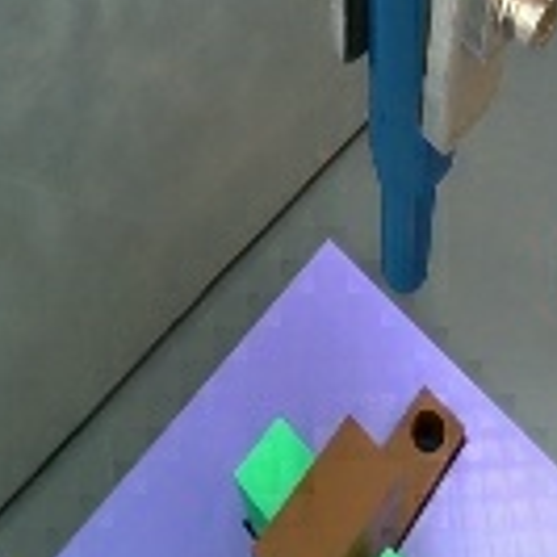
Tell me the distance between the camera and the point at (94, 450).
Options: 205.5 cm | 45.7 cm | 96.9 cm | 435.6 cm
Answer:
45.7 cm
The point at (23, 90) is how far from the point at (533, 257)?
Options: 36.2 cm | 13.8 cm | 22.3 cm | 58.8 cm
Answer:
36.2 cm
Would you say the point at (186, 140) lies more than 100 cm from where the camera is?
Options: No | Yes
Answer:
No
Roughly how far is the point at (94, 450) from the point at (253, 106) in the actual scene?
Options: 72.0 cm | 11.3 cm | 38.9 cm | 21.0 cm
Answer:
21.0 cm
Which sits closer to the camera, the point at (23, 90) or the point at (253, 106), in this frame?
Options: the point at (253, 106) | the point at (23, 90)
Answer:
the point at (23, 90)
